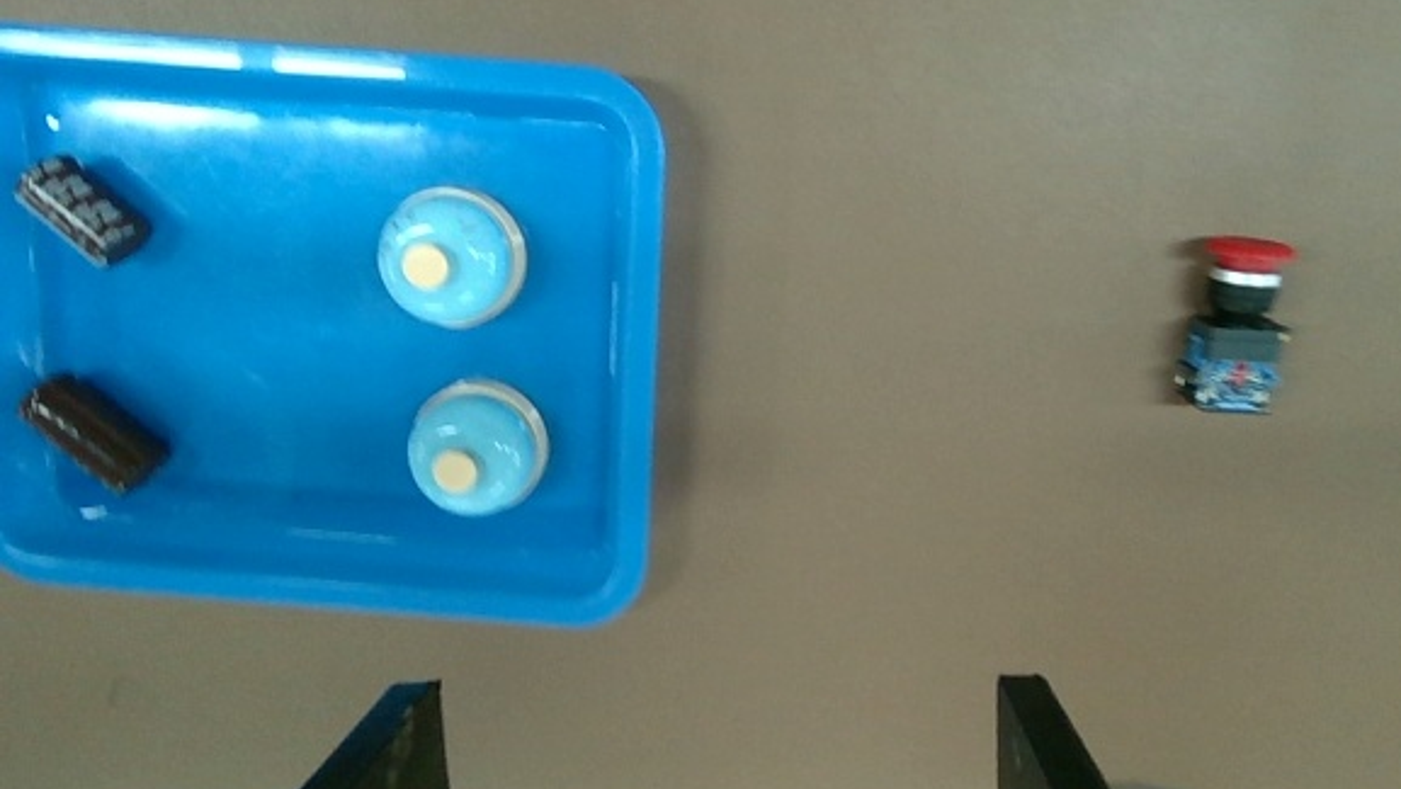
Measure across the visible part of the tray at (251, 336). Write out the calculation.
True size ≈ 26.0 cm
Opposite edges: (302, 602), (341, 52)
Size in pixels = √((341 - 302)² + (602 - 52)²) = 551 px
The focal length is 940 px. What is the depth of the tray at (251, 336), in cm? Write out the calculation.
Depth = focal length · true size / size in pixels = 940 · 26.0 / 551 = 44.4 cm
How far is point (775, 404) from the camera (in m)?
0.461
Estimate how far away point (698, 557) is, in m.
0.479
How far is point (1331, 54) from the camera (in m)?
0.419
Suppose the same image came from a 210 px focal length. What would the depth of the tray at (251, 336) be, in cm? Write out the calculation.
Depth = focal length · true size / size in pixels = 210 · 26.0 / 551 = 9.9 cm
